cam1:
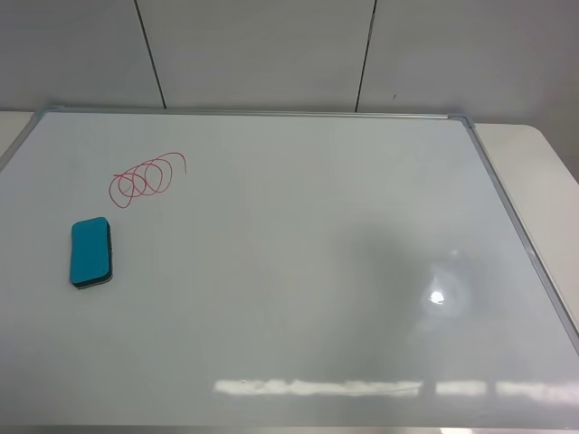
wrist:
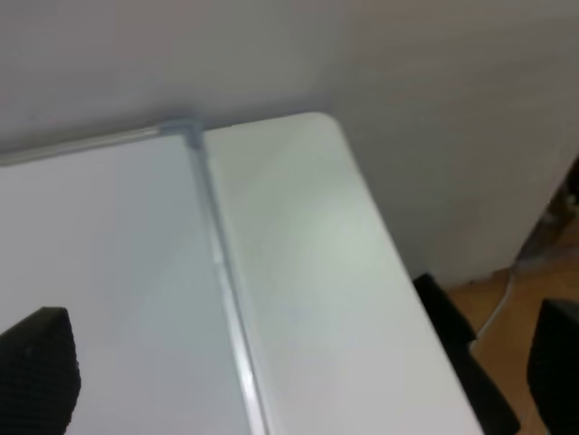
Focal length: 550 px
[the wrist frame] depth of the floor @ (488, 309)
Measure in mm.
1262 mm

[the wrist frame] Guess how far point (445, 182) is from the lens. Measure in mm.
884 mm

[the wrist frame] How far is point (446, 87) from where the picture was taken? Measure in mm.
701 mm

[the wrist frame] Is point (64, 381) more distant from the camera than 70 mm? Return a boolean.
true

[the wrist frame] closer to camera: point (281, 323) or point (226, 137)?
point (281, 323)

